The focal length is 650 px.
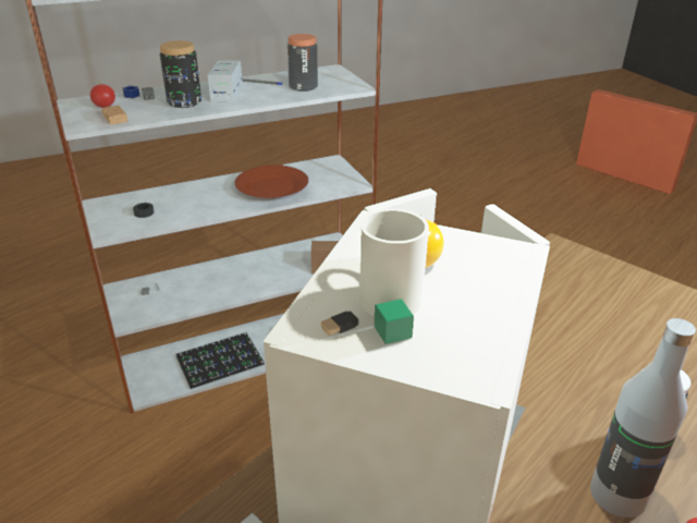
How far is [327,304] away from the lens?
2.316 feet

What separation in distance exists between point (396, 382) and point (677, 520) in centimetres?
53.1

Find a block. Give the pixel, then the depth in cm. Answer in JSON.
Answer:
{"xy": [393, 321], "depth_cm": 63.7}

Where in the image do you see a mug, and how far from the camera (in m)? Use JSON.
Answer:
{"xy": [391, 259], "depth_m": 0.642}

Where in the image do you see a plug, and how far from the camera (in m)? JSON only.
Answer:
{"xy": [340, 323], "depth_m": 0.662}

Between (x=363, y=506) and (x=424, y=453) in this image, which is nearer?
(x=424, y=453)

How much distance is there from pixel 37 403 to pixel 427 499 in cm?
167.4

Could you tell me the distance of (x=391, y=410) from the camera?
2.072ft

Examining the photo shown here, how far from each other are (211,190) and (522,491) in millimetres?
1283

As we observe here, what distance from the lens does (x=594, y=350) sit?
3.795ft

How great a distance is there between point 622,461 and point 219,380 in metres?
1.449

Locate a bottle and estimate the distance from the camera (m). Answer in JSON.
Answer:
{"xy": [644, 427], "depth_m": 0.784}

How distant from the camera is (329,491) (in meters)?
0.739

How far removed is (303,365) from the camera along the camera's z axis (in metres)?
0.644

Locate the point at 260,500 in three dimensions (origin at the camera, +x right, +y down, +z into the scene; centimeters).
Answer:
(-12.1, 33.0, 89.1)

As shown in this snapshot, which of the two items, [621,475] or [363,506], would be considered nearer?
[363,506]

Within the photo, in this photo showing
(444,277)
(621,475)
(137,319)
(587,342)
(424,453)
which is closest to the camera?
(424,453)

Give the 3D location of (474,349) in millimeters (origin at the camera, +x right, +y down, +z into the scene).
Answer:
(126, 88, 646)

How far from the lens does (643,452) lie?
804 millimetres

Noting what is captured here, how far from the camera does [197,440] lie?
186.6 centimetres

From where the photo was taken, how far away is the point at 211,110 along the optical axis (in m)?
1.605
